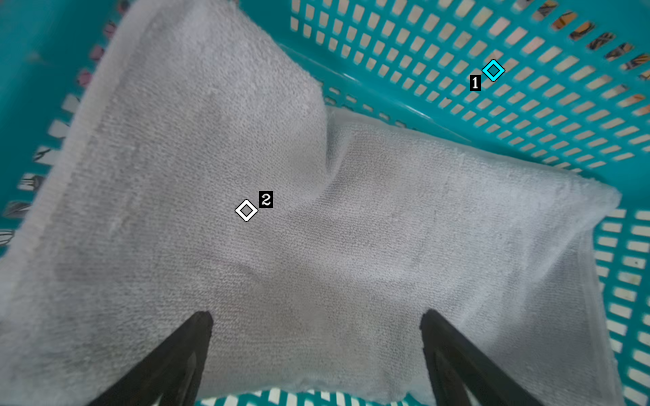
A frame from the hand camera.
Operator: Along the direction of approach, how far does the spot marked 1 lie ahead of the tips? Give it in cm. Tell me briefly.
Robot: About 9.2 cm along the axis.
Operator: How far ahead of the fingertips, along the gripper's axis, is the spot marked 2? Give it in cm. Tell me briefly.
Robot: Approx. 5.6 cm.
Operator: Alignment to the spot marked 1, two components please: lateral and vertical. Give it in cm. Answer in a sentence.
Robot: You'd go 10.9 cm to the right and 8.9 cm up.
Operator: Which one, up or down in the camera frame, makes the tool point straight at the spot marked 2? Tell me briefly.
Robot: Up.
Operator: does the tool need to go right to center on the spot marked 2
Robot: no
